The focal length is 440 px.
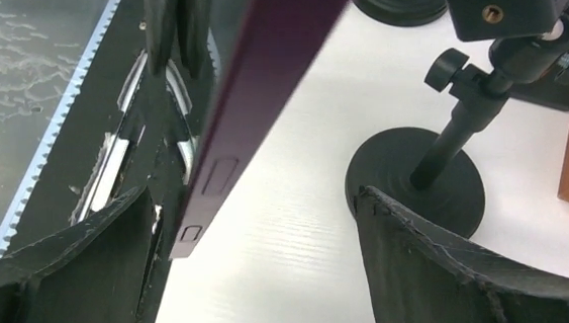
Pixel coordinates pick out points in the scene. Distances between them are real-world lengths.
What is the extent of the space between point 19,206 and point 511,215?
40.9 centimetres

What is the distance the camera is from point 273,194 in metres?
0.371

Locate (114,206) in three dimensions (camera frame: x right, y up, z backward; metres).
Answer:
(-0.048, -0.012, -0.120)

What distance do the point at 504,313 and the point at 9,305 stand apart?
0.233 feet

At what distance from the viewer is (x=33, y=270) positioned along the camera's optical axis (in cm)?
7.6

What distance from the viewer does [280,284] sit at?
0.340 meters

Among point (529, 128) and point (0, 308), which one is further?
point (529, 128)

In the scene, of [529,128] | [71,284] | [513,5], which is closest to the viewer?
[71,284]

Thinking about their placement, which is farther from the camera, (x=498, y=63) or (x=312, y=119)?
(x=312, y=119)

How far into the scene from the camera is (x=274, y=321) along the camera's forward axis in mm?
327

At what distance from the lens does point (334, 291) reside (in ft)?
1.111

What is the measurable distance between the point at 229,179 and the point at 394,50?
1.337 ft

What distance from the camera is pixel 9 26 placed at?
0.435 meters

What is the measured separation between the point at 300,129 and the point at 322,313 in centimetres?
15.9

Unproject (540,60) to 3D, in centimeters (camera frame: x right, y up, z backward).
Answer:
(11.5, 4.6, -20.0)

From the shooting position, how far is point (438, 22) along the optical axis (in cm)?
46.0

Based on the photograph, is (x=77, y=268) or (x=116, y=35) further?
(x=116, y=35)

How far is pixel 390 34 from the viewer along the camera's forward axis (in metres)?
0.451

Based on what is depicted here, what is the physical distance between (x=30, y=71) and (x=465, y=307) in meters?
0.453

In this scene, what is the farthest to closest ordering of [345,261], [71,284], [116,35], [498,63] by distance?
[116,35] → [345,261] → [498,63] → [71,284]

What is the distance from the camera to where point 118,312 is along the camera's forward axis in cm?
11.1

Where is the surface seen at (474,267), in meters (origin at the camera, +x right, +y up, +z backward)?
(0.034, -0.019, -0.082)

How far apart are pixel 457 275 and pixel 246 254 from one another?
283 millimetres
